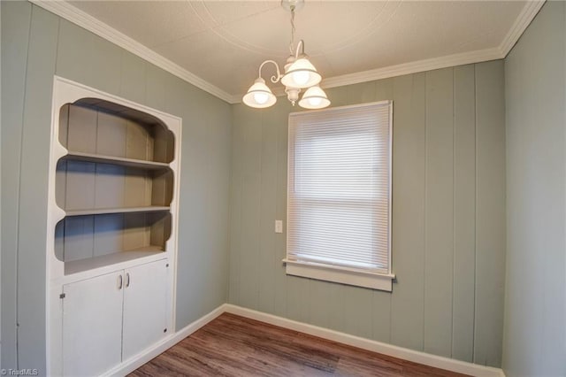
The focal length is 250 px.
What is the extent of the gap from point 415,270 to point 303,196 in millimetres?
1201

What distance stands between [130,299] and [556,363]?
267 centimetres

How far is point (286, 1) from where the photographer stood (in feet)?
4.66

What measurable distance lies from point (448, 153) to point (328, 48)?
4.31ft

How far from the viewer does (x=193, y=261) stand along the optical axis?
2520 mm

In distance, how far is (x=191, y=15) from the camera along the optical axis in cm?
161

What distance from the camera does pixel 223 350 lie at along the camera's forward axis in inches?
87.8

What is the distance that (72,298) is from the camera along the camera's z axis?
1604mm

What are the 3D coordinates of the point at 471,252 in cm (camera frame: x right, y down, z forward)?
(151, 51, 196)

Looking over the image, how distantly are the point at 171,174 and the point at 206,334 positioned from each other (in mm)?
1639

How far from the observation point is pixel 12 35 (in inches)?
53.1

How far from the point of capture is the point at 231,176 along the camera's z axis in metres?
2.99

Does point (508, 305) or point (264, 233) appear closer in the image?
point (508, 305)

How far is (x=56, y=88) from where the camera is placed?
1523 mm

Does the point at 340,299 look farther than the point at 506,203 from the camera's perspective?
Yes

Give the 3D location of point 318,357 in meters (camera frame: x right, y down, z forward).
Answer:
(0.31, 1.49, 2.16)

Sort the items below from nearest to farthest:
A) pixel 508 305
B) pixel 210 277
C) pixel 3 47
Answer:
pixel 3 47 < pixel 508 305 < pixel 210 277

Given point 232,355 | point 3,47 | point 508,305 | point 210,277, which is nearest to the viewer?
point 3,47

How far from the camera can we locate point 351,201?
7.66ft

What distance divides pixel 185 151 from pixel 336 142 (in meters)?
1.48

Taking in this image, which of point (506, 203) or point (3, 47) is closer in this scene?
point (3, 47)

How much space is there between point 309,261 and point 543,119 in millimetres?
1998

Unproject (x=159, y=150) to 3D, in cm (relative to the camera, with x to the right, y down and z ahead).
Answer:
(-122, -37, 242)
